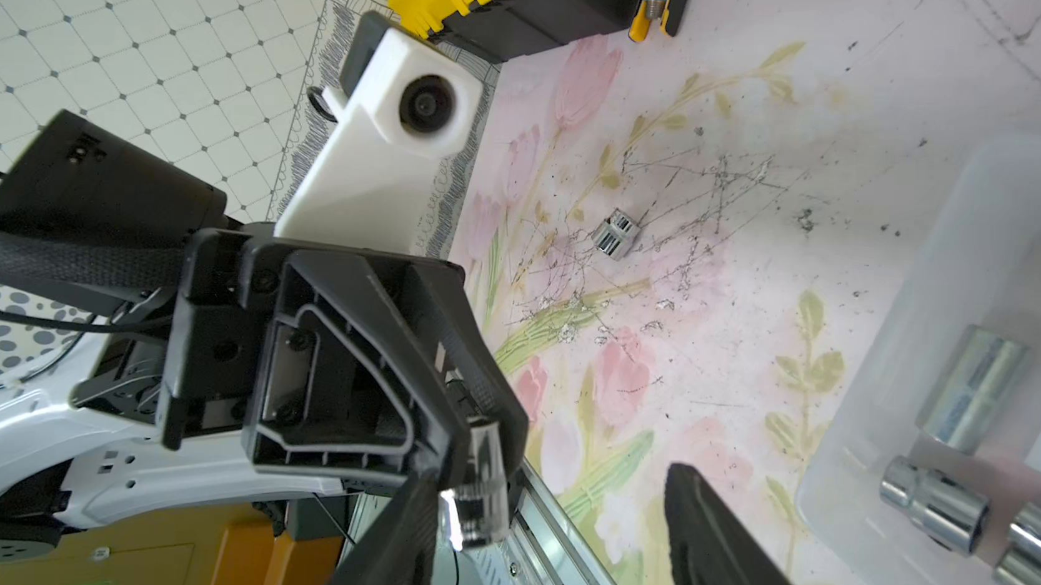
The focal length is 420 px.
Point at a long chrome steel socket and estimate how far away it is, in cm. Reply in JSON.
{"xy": [943, 507], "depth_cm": 16.3}
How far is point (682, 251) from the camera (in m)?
0.32
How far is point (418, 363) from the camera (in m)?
0.12
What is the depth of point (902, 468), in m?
0.18
